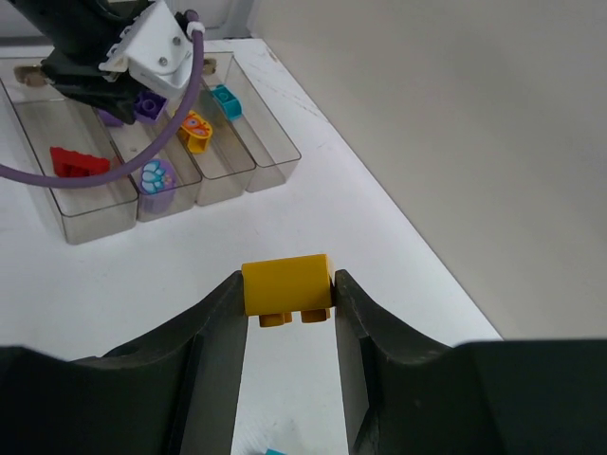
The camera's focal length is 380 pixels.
Which one is less deep in the scene, the spot at (27,331) or the spot at (579,332)? -> The spot at (27,331).
Does the spot at (147,346) lie farther from the camera than the spot at (384,245)? Yes or no? -> No.
what is distance of the spot at (92,304) to the camera
No need to be exact. -> 39 cm.
Find the depth of the spot at (19,249). No need to be exact. -> 39 cm.
The spot at (455,220) is how far from the camera? No need to be exact. -> 60 cm.
How far is the spot at (19,249) from the spot at (384,245)? No need to be exact. -> 48 cm.
Tell me how far it is between the spot at (455,220) and the spot at (27,331). No need to be exact. -> 57 cm.
